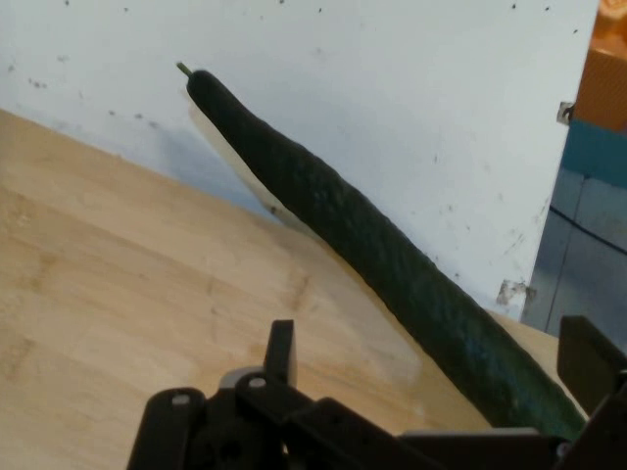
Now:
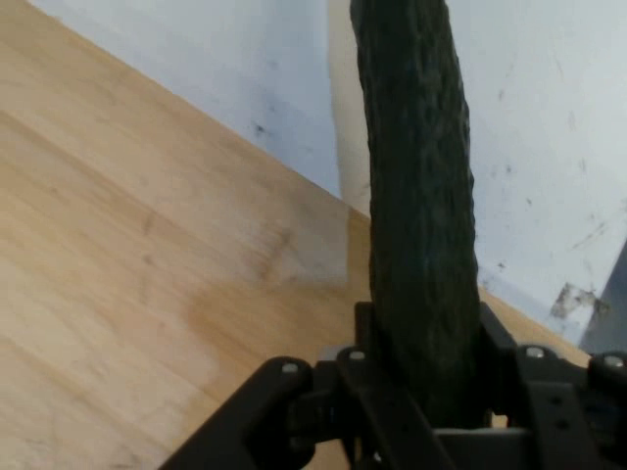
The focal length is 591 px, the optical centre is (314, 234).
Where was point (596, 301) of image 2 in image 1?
[526, 288]
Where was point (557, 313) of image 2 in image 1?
[501, 301]
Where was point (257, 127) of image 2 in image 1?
[271, 208]
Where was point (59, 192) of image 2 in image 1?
[144, 276]
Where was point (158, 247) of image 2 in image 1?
[219, 302]
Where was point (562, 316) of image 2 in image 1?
[505, 303]
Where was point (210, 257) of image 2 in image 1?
[256, 302]
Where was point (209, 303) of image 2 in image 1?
[261, 334]
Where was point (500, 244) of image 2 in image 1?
[453, 260]
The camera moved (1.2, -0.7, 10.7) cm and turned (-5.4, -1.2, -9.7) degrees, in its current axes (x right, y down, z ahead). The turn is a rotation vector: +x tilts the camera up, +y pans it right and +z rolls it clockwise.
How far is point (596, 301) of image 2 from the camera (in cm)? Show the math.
Same point in image 1: (526, 288)
Lens distortion: small
With the camera's turn undone = (526, 288) rotated by (5.4, 1.2, 9.7) degrees = (531, 269)
Shift in x = 531 - 596 = -65 px
Pixels from centre = 531 - 314 = 217 px
Depth = (focal length · move right - pixels from centre · move ahead) / shift = (591 · 1.2 - 217 · 10.7) / (-65) = (709.2 - 2321.9) / (-65) = -1612.7 / (-65) = 24.8 cm
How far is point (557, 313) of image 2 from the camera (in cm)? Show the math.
Same point in image 1: (501, 301)
Lens distortion: small
With the camera's turn undone = (501, 301) rotated by (5.4, 1.2, 9.7) degrees = (504, 277)
Shift in x = 504 - 557 = -53 px
Pixels from centre = 504 - 314 = 190 px
Depth = (focal length · move right - pixels from centre · move ahead) / shift = (591 · 1.2 - 190 · 10.7) / (-53) = (709.2 - 2033) / (-53) = -1323.8 / (-53) = 25.0 cm
